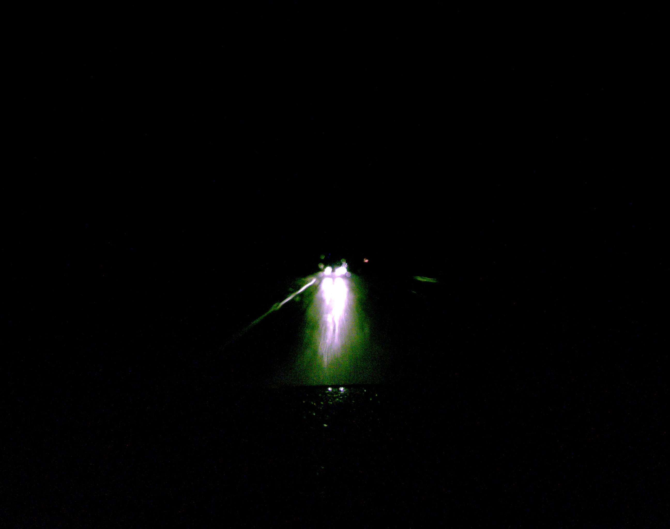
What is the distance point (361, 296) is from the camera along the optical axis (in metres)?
11.7

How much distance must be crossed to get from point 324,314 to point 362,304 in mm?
2065

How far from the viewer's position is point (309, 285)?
18979mm

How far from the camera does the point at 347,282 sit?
2100 centimetres

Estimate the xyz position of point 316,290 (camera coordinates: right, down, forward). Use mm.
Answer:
(-1286, 1537, 15399)

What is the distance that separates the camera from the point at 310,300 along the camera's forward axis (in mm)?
11409

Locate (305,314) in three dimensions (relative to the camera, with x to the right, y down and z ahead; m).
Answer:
(-1.08, 1.64, 8.15)

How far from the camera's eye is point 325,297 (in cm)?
1220

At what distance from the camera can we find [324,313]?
26.7ft

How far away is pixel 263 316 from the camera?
750 centimetres

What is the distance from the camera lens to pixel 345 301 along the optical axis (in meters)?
10.6

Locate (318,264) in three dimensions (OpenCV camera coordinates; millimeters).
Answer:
(-5983, -779, 78321)

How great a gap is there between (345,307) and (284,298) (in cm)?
293

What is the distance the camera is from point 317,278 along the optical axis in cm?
2855
